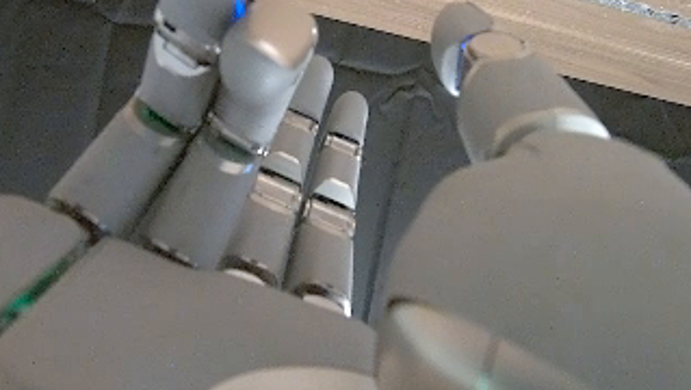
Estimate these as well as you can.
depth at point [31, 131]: 53.3 centimeters
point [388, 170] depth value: 65.8 centimeters
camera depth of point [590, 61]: 59.3 centimeters
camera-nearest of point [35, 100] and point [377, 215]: point [35, 100]
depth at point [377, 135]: 64.5 centimeters
